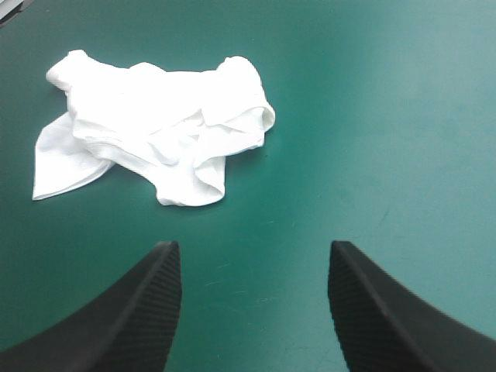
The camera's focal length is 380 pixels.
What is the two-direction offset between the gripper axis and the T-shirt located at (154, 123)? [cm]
12.3 centimeters to the left, 4.9 centimeters down
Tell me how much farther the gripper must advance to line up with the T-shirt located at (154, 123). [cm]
38.4 centimeters
